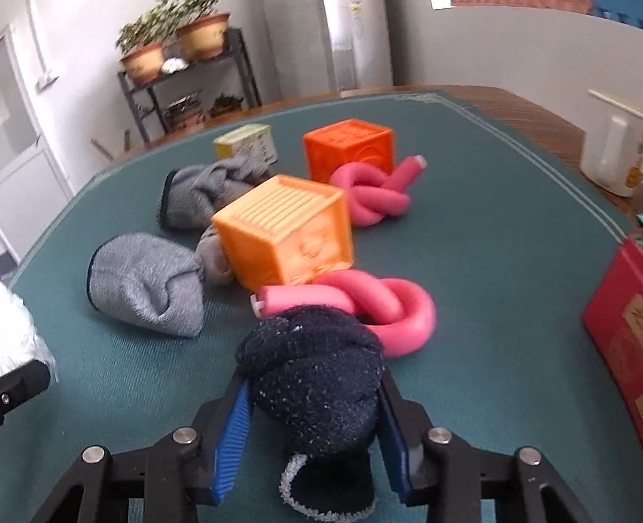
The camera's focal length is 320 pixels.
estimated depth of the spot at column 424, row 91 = 55.2 cm
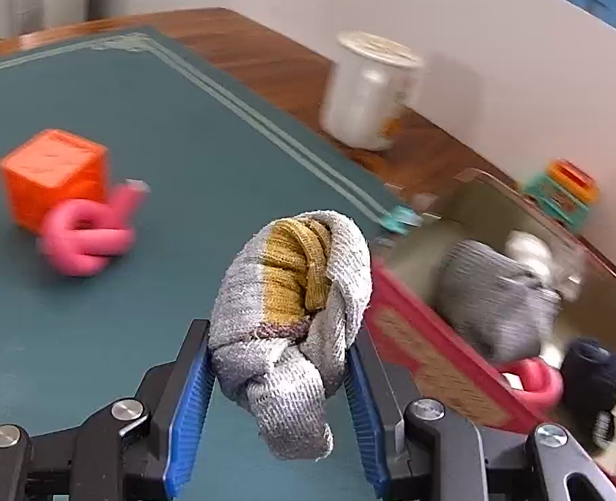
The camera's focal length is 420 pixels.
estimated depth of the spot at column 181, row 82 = 44.7 cm
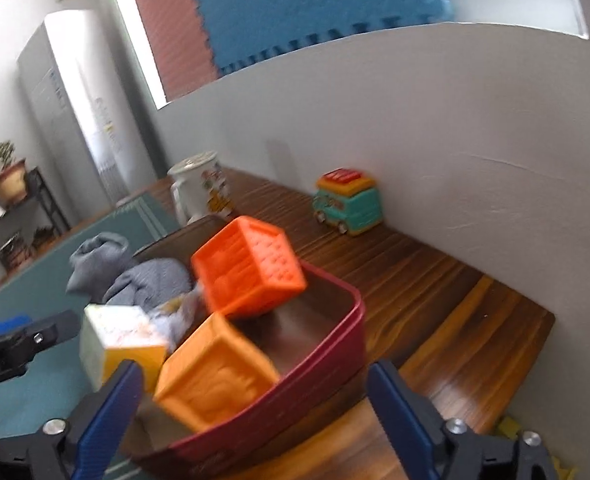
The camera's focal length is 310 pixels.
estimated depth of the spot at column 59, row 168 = 131.6 cm
